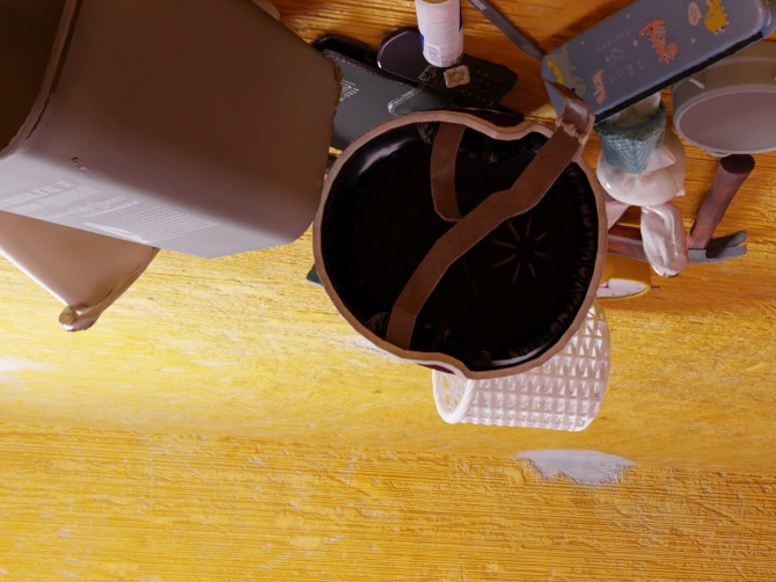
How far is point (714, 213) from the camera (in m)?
1.104
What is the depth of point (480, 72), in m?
0.857
